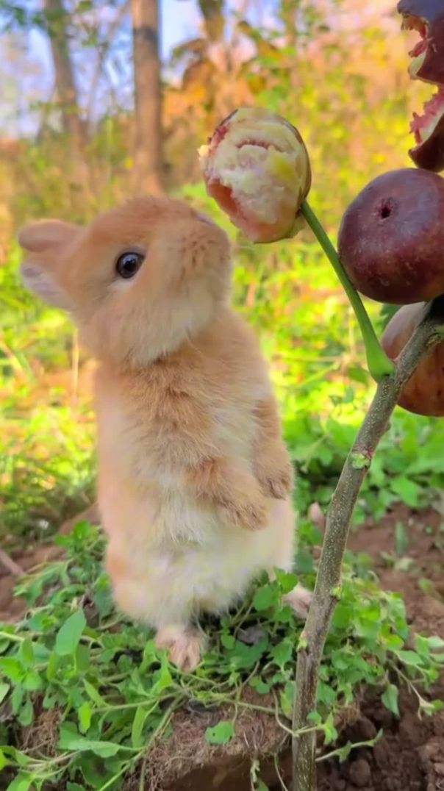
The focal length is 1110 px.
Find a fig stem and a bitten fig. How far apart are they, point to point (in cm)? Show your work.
Fig stem: at (356, 301), depth ≈ 34.3 cm
Bitten fig: at (257, 173), depth ≈ 33.4 cm
Difference in the image plane ≈ 4.9 cm
Depth difference = 34.3 - 33.4 = 0.9 cm
Straight-line distance = √(difference in the image plane² + depth difference²) = √(4.9² + 0.9²) = 5.0 cm
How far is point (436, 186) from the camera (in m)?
0.33
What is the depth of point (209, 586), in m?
0.46
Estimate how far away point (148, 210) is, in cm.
44.1
